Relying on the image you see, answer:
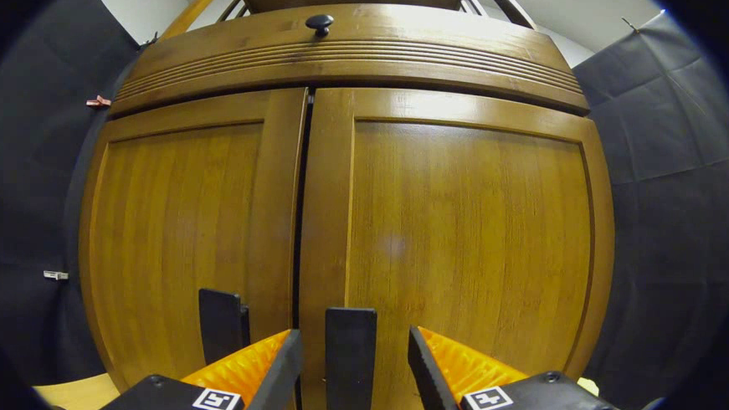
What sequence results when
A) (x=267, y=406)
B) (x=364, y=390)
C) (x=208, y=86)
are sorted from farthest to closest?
(x=208, y=86) → (x=364, y=390) → (x=267, y=406)

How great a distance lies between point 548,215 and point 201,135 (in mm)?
297

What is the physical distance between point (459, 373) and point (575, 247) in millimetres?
168

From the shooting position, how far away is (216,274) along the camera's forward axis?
174 millimetres

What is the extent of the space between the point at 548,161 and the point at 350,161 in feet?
0.55

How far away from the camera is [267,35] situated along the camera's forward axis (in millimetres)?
213

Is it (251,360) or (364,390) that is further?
(364,390)

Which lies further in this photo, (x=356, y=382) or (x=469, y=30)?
(x=469, y=30)

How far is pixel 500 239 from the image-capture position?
17.7cm

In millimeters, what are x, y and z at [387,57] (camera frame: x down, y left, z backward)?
(-147, -22, -202)

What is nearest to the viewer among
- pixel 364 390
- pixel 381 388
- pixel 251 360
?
pixel 251 360

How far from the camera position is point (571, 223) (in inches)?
7.01

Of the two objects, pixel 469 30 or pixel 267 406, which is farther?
pixel 469 30

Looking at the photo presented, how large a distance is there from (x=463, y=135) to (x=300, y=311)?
188 millimetres

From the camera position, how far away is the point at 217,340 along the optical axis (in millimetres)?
139

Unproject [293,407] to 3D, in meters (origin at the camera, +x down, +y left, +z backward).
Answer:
(0.187, 0.055, -0.152)

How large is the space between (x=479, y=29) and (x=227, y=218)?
32.8 cm

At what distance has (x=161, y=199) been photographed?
18.2 centimetres

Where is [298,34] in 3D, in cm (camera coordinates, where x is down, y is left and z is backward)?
(-19.4, 6.4, -21.2)

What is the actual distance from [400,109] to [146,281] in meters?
0.27

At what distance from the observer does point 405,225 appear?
17.9cm

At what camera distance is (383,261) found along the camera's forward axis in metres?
0.18

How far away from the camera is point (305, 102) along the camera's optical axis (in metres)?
0.20
